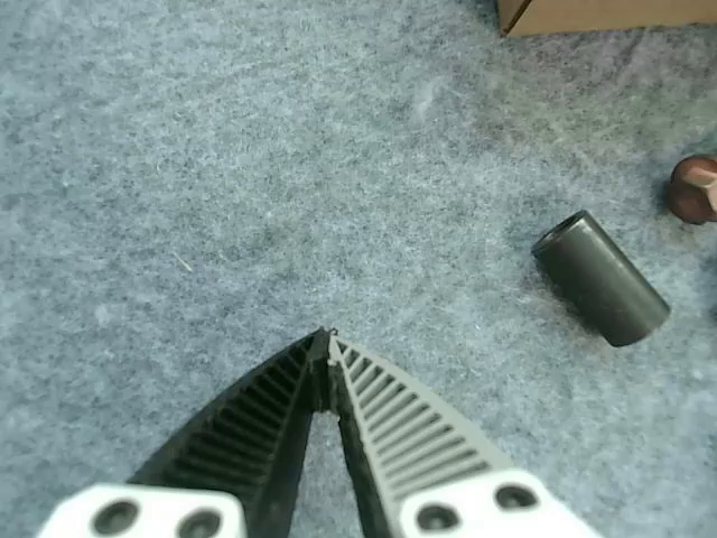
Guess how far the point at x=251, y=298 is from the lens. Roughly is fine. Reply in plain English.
The point at x=251, y=298 appears at a camera distance of 14 cm.
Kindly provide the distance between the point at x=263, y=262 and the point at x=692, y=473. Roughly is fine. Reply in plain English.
In the real scene, the point at x=263, y=262 and the point at x=692, y=473 are separated by 13 cm, point to point.
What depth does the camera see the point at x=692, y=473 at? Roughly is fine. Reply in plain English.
The camera sees the point at x=692, y=473 at a depth of 14 cm.
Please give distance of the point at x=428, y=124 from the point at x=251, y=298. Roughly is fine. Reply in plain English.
Straight-line distance, the point at x=428, y=124 to the point at x=251, y=298: 7 cm.
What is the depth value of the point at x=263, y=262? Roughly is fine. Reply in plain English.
From the viewpoint of this photo, the point at x=263, y=262 is 14 cm away.
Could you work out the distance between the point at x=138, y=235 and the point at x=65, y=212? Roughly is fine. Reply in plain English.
Straight-line distance, the point at x=138, y=235 to the point at x=65, y=212: 2 cm.
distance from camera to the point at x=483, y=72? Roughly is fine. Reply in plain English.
From the viewpoint of this photo, the point at x=483, y=72 is 15 cm away.
